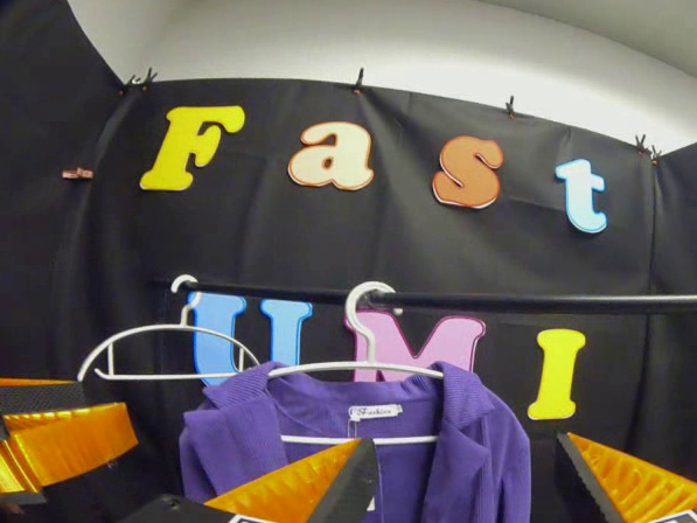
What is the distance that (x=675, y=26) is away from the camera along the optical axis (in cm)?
118.7

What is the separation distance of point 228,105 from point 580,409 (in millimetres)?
1393

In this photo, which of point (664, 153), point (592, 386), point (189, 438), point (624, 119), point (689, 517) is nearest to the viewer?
point (689, 517)

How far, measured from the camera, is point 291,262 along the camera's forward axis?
0.892 m

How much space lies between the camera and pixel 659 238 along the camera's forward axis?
3.036ft

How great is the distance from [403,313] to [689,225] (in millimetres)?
1020

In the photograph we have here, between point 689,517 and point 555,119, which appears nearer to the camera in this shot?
point 689,517

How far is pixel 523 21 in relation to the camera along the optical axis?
1558 mm

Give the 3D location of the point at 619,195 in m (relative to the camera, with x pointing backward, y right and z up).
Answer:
(-0.973, 0.872, 0.264)

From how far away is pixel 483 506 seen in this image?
1.001ft

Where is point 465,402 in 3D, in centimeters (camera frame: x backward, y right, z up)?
(-34.4, 11.2, -16.5)

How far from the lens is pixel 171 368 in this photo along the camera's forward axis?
0.822 metres

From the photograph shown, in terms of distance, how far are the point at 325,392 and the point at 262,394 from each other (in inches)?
3.11

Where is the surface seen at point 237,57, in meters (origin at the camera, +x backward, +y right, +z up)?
(-1.412, -0.582, 1.011)

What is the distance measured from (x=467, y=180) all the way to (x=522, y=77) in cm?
96.2

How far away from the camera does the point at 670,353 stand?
0.723 m

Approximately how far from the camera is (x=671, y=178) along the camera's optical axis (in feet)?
3.186

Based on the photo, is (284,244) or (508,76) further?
(508,76)

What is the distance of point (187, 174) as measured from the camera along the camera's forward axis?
0.946m

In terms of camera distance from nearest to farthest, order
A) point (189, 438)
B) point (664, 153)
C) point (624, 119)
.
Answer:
point (189, 438)
point (664, 153)
point (624, 119)

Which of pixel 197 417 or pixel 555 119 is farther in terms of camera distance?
pixel 555 119

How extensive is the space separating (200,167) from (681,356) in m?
1.488

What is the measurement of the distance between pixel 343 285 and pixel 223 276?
301mm
